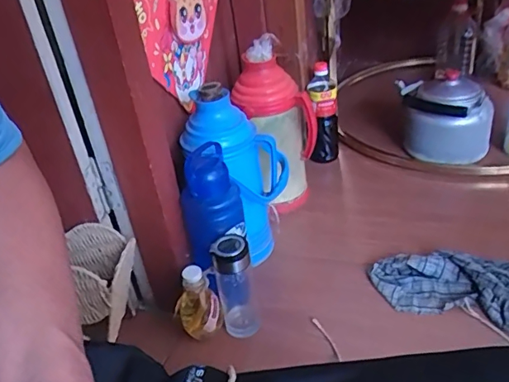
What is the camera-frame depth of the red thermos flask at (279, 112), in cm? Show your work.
Edges: (244, 52), (306, 200)
Actual size across the view ≈ 36.8 cm
Apparent size = √((306 − 244)² + (200 − 52)²) = 160 px
Focal length ≈ 500 px
Depth = focal length × actual size ÷ apparent size = 500 × 36.8 ÷ 160 = 115.0 cm
